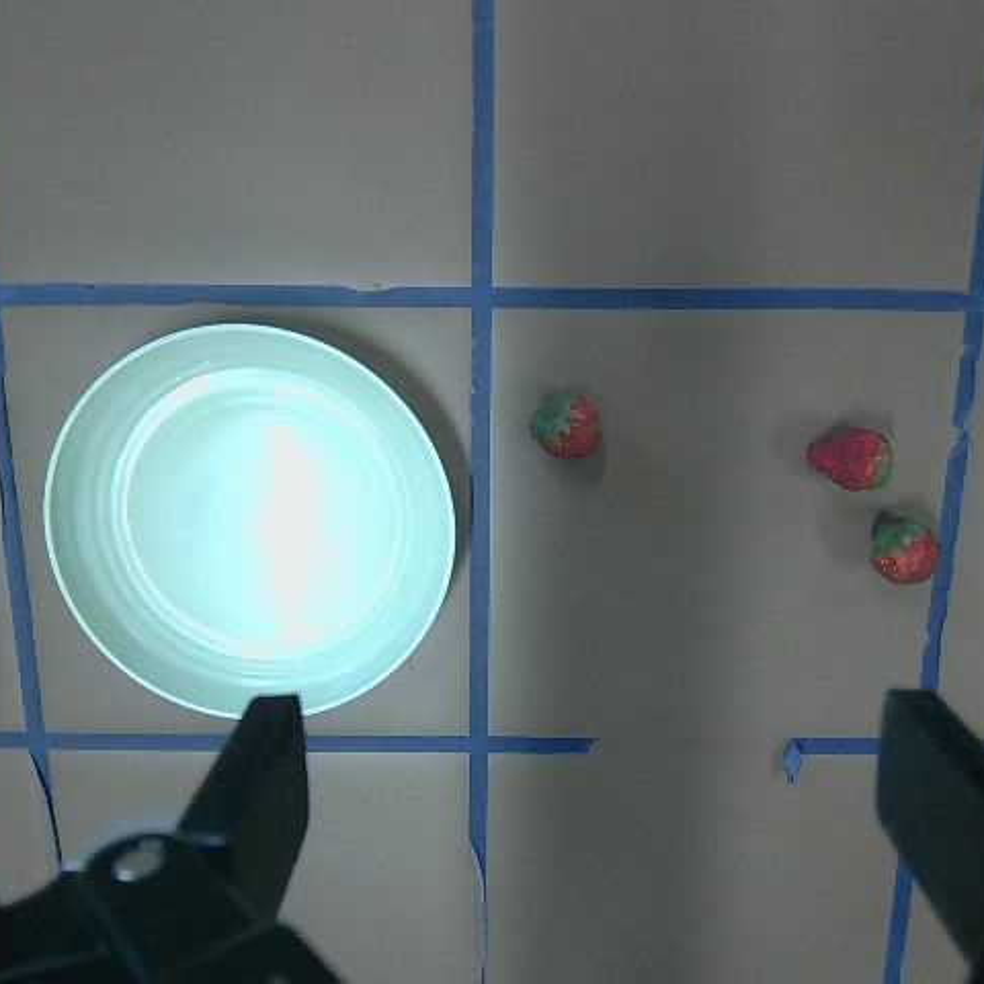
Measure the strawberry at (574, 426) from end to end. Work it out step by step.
Real size ≈ 3.2 cm
Opposite edges: (531, 426), (599, 426)
Size in the image = 599 − 531 = 68 px
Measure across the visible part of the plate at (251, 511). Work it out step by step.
Real size ≈ 19.6 cm
Opposite edges: (46, 520), (454, 520)
Size in the image = 454 − 46 = 408 px
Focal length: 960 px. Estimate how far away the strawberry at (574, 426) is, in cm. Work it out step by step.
Depth = focal length × real size ÷ size in the image = 960 × 3.2 ÷ 68 = 45.2 cm
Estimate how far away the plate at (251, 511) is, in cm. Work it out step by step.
Depth = focal length × real size ÷ size in the image = 960 × 19.6 ÷ 408 = 46.1 cm
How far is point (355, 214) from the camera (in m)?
0.45
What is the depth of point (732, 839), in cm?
52.9
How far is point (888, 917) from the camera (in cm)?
54.2
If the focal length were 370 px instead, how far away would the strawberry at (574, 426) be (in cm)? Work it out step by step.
Depth = focal length × real size ÷ size in the image = 370 × 3.2 ÷ 68 = 17.4 cm
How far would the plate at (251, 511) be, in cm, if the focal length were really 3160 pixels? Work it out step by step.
Depth = focal length × real size ÷ size in the image = 3160 × 19.6 ÷ 408 = 151.8 cm
